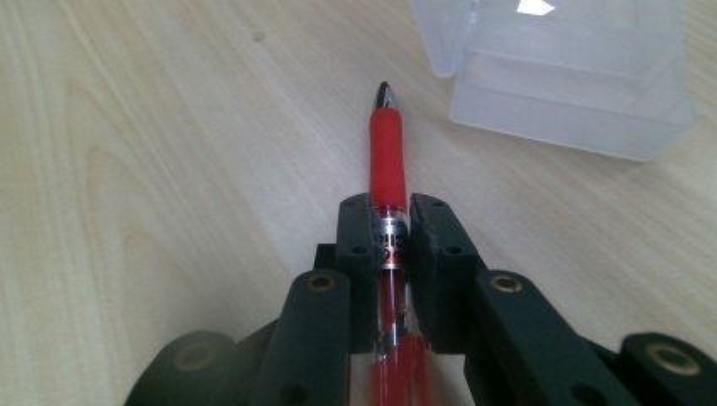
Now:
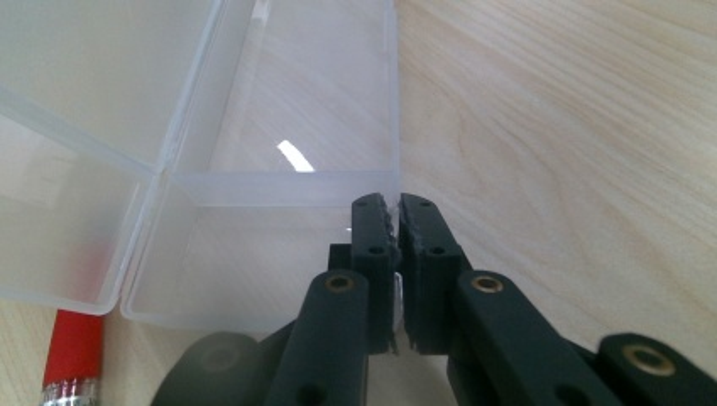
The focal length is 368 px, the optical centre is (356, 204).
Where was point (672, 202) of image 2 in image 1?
out of view
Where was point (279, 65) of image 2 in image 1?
out of view
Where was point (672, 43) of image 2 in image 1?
out of view
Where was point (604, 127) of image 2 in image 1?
[697, 57]
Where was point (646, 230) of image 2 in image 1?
out of view
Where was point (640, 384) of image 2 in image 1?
on the gripper
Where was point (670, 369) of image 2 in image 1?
on the gripper
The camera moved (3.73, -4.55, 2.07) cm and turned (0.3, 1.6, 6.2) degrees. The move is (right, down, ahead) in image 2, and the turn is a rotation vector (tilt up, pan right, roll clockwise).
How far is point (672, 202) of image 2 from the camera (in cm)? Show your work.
Same point in image 1: out of view, so can't triangulate
Depth by eye: about 11.6 cm
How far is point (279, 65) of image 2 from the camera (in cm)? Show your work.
Same point in image 1: out of view, so can't triangulate
Depth by eye: about 15.8 cm
